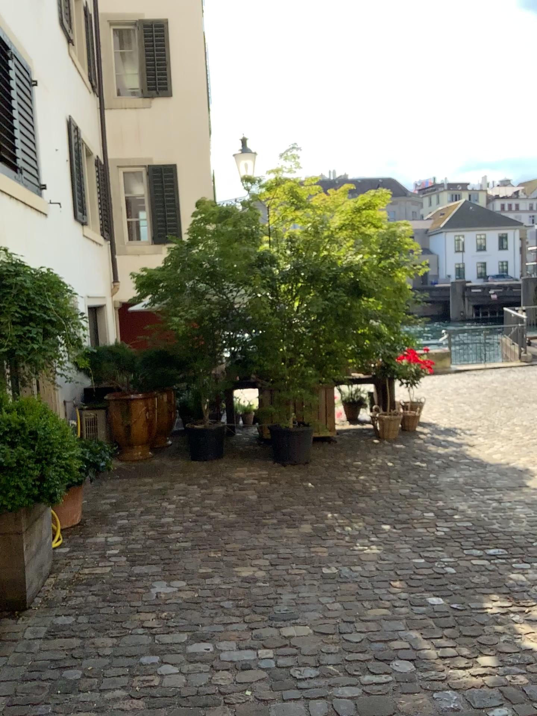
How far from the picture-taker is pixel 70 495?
4418 millimetres

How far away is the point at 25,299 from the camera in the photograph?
4.22 meters

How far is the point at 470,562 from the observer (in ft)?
12.0

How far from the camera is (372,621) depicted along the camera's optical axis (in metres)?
2.96

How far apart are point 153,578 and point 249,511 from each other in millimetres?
1349

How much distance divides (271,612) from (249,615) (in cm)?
12

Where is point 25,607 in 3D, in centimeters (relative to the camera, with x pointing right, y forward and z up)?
(-129, 317, -133)

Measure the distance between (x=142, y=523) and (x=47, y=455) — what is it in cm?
148

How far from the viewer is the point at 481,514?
14.7ft

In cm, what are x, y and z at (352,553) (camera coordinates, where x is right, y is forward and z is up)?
(53, 384, -127)

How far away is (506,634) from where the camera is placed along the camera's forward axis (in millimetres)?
2822

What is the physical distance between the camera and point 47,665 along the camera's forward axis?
262 cm

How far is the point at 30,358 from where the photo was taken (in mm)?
4047

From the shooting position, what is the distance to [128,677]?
8.29ft

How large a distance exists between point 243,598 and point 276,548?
2.49ft

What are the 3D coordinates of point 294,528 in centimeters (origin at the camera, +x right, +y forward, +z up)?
(17, 435, -125)
